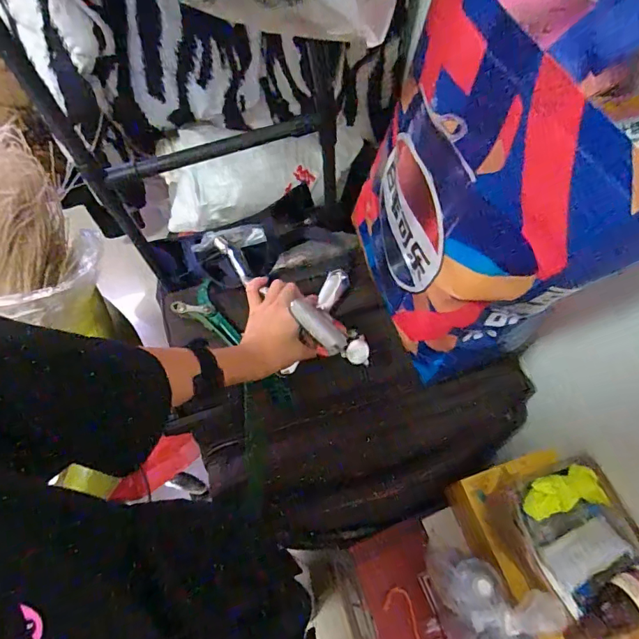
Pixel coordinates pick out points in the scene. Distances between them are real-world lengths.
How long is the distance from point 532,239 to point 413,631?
2.090 feet

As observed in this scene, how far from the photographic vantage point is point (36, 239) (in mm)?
644

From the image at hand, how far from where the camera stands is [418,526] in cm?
74.0

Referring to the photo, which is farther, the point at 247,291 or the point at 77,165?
the point at 77,165

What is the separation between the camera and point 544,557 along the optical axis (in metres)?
0.55

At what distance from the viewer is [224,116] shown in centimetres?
83.7

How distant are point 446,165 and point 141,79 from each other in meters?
0.61

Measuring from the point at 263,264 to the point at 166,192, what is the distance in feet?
1.40

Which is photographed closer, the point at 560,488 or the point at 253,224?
the point at 560,488

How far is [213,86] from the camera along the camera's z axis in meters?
0.78

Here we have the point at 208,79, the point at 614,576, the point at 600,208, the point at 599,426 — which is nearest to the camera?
the point at 600,208

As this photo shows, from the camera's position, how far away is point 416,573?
711mm

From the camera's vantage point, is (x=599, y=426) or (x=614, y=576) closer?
(x=614, y=576)

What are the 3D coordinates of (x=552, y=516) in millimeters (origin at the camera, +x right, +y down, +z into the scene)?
(289, 245, 569)

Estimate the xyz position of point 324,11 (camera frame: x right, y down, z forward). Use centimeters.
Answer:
(0.3, -21.6, 32.2)

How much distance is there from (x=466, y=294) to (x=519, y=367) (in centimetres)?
33.0

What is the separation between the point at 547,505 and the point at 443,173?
1.385ft

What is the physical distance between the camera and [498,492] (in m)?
0.63

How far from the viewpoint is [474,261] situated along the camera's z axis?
377mm

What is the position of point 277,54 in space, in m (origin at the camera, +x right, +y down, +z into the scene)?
(-0.069, -0.432, 0.744)

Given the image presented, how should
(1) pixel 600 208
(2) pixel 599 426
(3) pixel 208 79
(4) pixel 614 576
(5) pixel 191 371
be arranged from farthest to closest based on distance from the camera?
(3) pixel 208 79 → (2) pixel 599 426 → (4) pixel 614 576 → (5) pixel 191 371 → (1) pixel 600 208

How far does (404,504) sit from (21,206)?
678 mm

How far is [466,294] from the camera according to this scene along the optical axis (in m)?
0.40
